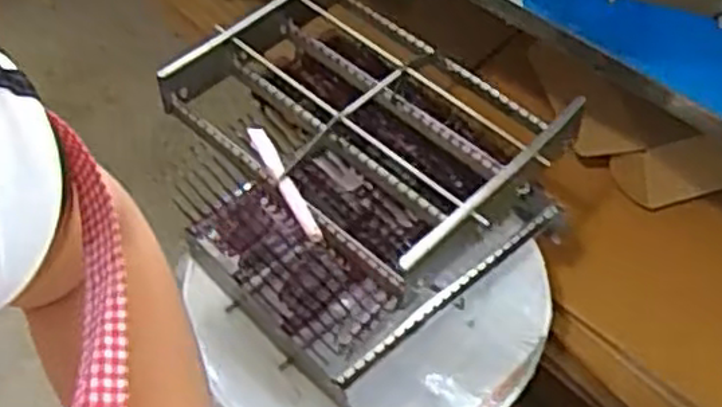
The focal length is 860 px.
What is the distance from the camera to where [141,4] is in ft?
6.745

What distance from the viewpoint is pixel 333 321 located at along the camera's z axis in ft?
2.575

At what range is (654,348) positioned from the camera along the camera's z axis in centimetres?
110.9

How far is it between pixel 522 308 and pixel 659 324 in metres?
0.324

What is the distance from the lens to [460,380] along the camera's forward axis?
2.759 ft

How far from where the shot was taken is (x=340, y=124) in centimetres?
76.0

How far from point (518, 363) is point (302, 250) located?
0.241m

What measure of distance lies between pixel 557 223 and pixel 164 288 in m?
0.573

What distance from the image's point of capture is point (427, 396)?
83.3 cm

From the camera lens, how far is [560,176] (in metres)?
1.155

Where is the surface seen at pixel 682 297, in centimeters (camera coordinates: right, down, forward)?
(41.7, 12.2, 111.0)

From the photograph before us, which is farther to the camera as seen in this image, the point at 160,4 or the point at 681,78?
the point at 160,4

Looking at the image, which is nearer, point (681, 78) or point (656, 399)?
point (681, 78)

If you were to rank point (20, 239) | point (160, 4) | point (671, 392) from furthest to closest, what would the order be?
point (160, 4) > point (671, 392) > point (20, 239)

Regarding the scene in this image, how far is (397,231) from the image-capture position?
2.679 ft

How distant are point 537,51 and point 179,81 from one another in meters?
0.585

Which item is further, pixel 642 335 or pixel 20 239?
pixel 642 335

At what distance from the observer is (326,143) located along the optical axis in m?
0.784

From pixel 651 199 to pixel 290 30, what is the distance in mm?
543

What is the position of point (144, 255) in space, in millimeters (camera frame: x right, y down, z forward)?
(-109, 26, 441)

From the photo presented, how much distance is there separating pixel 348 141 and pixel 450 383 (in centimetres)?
25.6

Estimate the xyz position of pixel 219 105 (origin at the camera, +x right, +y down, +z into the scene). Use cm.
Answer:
(-14.7, -10.2, 90.3)

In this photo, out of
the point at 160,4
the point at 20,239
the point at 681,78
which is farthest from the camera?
the point at 160,4
